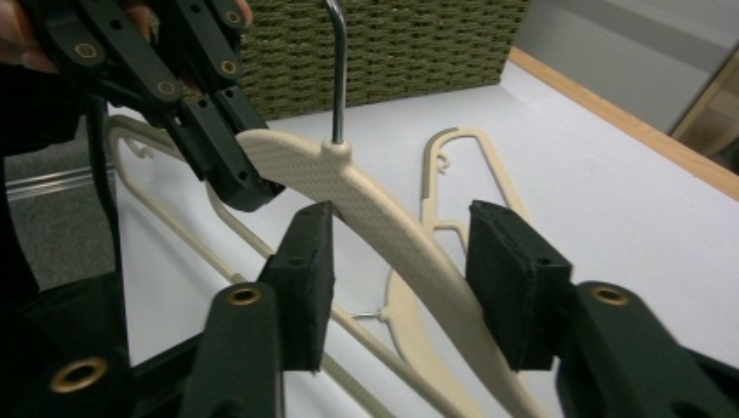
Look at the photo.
Query: Tell me how far into the scene the spot at pixel (703, 82) sits, measured from the camera. Use inches.
Result: 45.5 inches
Query: Can you measure the spot at pixel (694, 68) to the spot at pixel (185, 251) (inches)?
Result: 59.8 inches
Query: From the camera, how far is the spot at pixel (694, 68) (inches)?
Result: 45.7 inches
Query: Estimate the distance that separates the spot at pixel (670, 110) and the spot at pixel (602, 164). Use inches.
Result: 47.1 inches
Query: Looking at this photo, would you say the spot at pixel (602, 164) is nearer to the camera than the spot at pixel (670, 110)? (yes/no)
Result: Yes
Query: Distance from camera to the spot at pixel (610, 232) minus distance to the spot at pixel (237, 293): what is it (inches)?
Result: 9.2 inches
